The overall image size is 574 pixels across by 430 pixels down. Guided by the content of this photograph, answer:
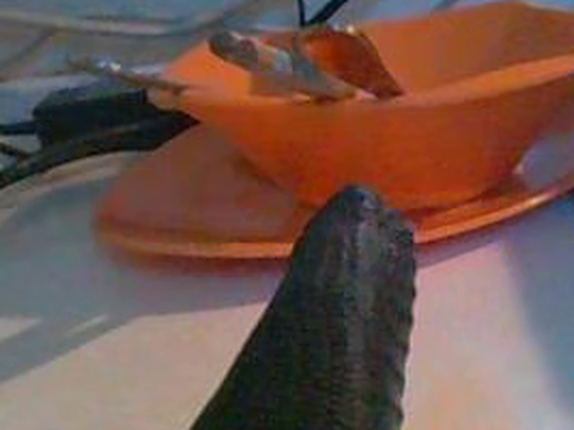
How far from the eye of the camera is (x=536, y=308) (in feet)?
0.812

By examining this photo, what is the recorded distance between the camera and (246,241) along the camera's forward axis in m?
0.291

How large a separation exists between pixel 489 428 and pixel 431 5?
37.3 cm

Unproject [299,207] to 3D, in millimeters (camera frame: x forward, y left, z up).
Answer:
(322, -6, 2)

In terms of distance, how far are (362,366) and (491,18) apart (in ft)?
1.168

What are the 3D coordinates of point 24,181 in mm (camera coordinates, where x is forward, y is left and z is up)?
(456, 127, 17)

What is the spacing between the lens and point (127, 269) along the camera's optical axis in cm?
33.2

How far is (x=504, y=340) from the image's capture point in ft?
0.768

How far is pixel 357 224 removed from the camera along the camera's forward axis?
89 mm

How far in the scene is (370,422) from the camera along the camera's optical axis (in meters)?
0.066

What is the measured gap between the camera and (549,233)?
295 mm

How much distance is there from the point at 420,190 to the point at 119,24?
30.2 cm

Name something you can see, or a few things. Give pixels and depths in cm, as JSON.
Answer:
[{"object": "orange bowl", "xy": [407, 99], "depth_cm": 27.1}]

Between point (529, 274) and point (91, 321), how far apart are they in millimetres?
142

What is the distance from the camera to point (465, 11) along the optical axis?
1.337 ft
